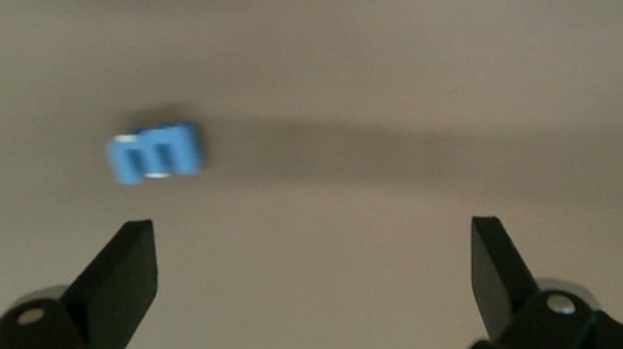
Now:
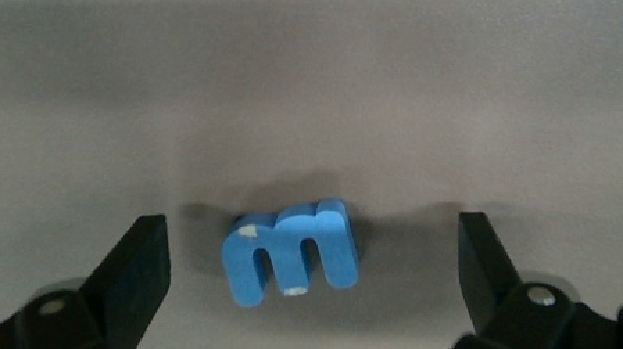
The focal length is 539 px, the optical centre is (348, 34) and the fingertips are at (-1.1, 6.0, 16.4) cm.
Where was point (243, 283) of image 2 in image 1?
[121, 169]
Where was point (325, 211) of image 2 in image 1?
[176, 127]
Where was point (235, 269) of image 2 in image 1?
[114, 161]
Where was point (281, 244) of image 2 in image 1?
[146, 146]
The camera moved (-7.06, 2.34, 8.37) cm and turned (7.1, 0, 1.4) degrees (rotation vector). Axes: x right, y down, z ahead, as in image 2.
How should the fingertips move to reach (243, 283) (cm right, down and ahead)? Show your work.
Match in image 1: (121, 169)
Lens distortion: small
Corrected for the turn = (121, 169) rotated by (-7.1, 0, -1.4) degrees = (116, 248)
Parallax in x = 116 - 243 = -127 px
Pixels from centre = 116 - 348 = -232 px
Depth = (focal length * move right - pixels from centre * move ahead) / parallax = (539 * (-7.06) - (-232) * 8.37) / (-127) = (-3805.34 - (-1941.84)) / (-127) = -1863.5 / (-127) = 14.7 cm
Right of the camera = (x - centre x) * depth / focal length = (243 - 348) * 14.7 / 539 = -2.9 cm
Down from the camera = (y - centre y) * depth / focal length = (283 - 34) * 14.7 / 539 = 6.8 cm
From the fingertips = (right, down, depth) - fingertips = (-2.9, 6.8, 14.7) - (-1.1, 6.0, 16.4) = (-1.8, 0.8, -1.7) cm
Between the fingers? yes
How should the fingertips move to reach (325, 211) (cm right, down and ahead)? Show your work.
Match in image 1: (176, 127)
Lens distortion: small
Corrected for the turn = (176, 127) rotated by (-7.1, 0, -1.4) degrees = (174, 202)
Parallax in x = 174 - 325 = -151 px
Pixels from centre = 174 - 348 = -174 px
Depth = (focal length * move right - pixels from centre * move ahead) / parallax = (539 * (-7.06) - (-174) * 8.37) / (-151) = (-3805.34 - (-1456.38)) / (-151) = -2348.96 / (-151) = 15.6 cm
Right of the camera = (x - centre x) * depth / focal length = (325 - 348) * 15.6 / 539 = -0.7 cm
Down from the camera = (y - centre y) * depth / focal length = (211 - 34) * 15.6 / 539 = 5.1 cm
From the fingertips = (right, down, depth) - fingertips = (-0.7, 5.1, 15.6) - (-1.1, 6.0, 16.4) = (0.4, -0.9, -0.8) cm
Between the fingers? yes
